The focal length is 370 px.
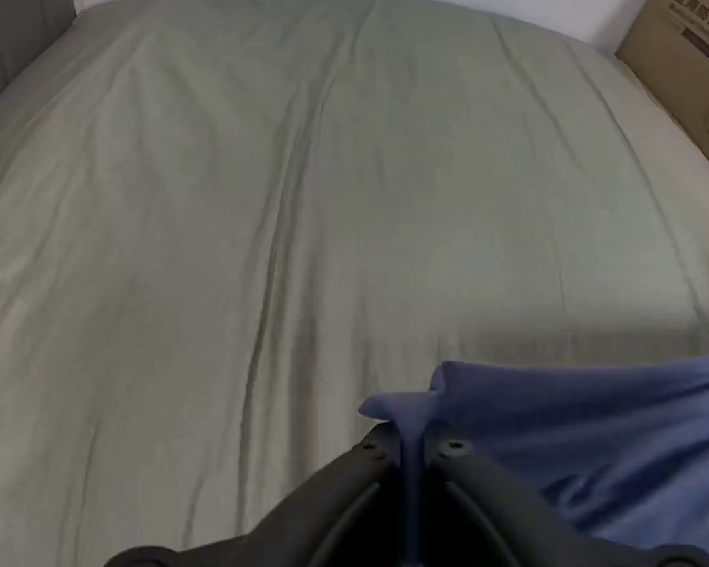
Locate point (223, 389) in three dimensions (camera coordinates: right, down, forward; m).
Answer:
(-0.089, 0.071, 0.237)

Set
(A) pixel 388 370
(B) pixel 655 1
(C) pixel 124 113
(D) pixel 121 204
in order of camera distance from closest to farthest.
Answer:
1. (A) pixel 388 370
2. (D) pixel 121 204
3. (C) pixel 124 113
4. (B) pixel 655 1

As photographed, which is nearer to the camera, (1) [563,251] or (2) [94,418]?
(2) [94,418]

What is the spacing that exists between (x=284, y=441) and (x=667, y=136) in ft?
2.911

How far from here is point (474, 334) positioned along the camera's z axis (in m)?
0.278

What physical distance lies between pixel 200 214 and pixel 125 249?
0.072m

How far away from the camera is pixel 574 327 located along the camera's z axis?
29.0cm

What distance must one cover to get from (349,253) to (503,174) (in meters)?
0.213

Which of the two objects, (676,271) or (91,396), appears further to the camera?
(676,271)

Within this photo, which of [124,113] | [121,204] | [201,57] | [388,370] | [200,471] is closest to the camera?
[200,471]

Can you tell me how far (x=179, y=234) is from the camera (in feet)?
0.967

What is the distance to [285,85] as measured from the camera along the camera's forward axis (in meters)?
0.424

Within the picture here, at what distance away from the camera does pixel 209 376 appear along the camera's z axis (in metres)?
0.241

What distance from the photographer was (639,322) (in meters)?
0.302

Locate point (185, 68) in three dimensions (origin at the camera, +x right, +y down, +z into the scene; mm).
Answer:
(-245, -292, 434)

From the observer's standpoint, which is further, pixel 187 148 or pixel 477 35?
pixel 477 35

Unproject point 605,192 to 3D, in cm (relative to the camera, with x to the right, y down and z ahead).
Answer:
(32.5, -12.0, 40.3)

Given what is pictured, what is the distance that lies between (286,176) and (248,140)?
7.1 centimetres

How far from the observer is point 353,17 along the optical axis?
0.580 m

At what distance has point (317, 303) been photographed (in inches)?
10.91

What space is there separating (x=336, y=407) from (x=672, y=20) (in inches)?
48.08

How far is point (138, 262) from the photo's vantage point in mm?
278

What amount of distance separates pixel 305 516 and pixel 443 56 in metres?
0.645
